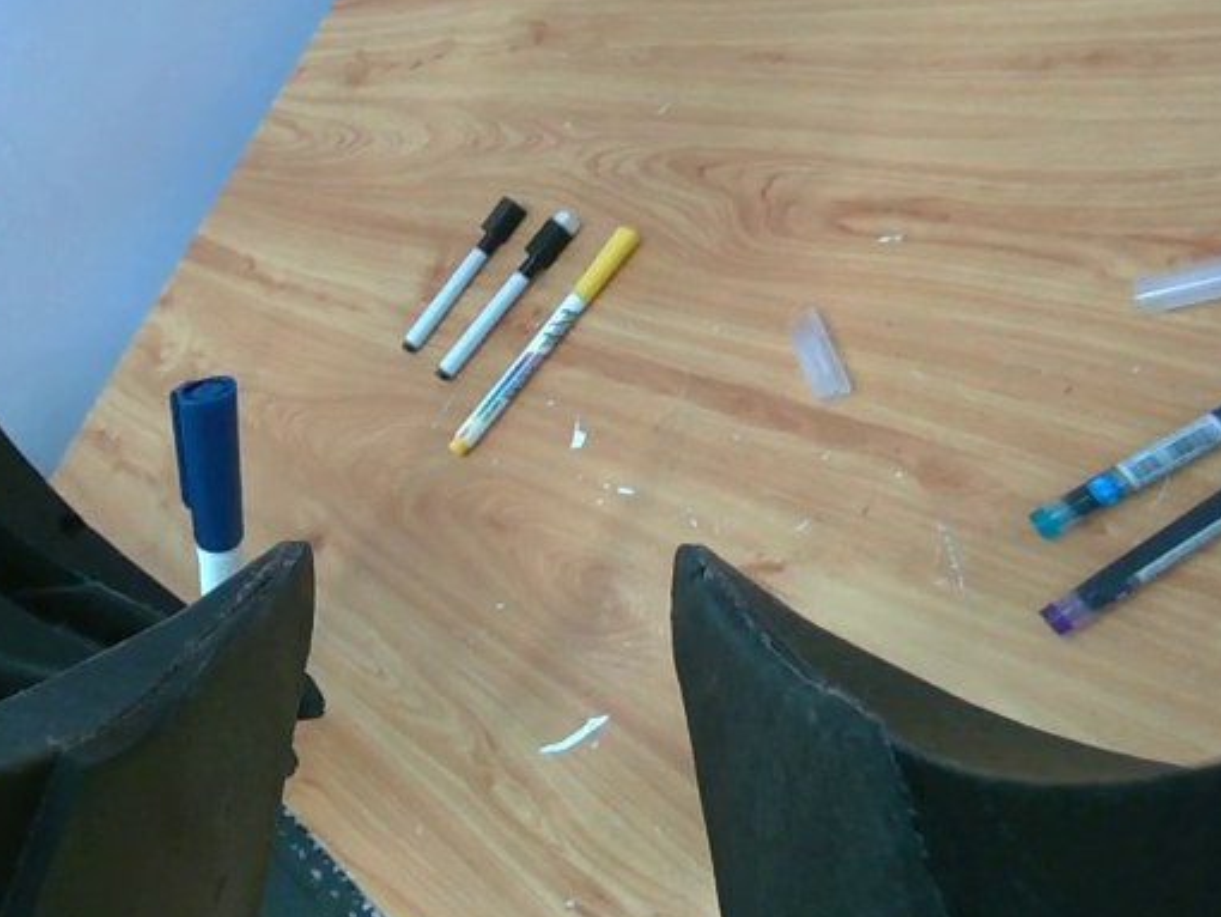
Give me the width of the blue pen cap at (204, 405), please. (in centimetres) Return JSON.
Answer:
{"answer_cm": 1.2}
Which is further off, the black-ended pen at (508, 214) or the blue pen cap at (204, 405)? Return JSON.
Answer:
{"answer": "black-ended pen"}
